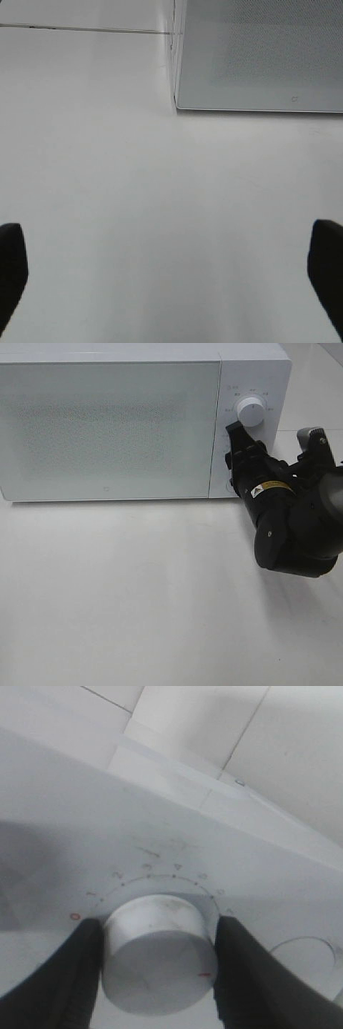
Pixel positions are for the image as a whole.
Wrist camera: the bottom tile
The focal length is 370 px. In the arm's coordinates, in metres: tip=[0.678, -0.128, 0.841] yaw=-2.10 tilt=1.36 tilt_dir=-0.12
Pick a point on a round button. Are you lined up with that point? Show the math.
Round button: pixel (304, 954)
Spot straight below the gripper: (155, 947)
Error right in the picture: about 0.009 m
Error up in the picture: about 0.009 m
Picture right, in the arm's axes = (cos(yaw), sin(yaw)) = (cos(-2.10), sin(-2.10)) = (-0.505, -0.863)
Picture up, in the arm's axes = (-sin(yaw), cos(yaw)) = (0.863, -0.505)
Move = error right * picture right + error up * picture up = 0.009 * (-0.505, -0.863) + 0.009 * (0.863, -0.505) = (0.003, -0.012) m
Target = tip + move = (0.678, -0.128) + (0.003, -0.012) = (0.681, -0.140) m
Distance to move = sqrt(0.003^2 + (-0.012)^2) = 0.012 m
Lined up (within 0.02 m)? 0.012 < 0.02, so yes
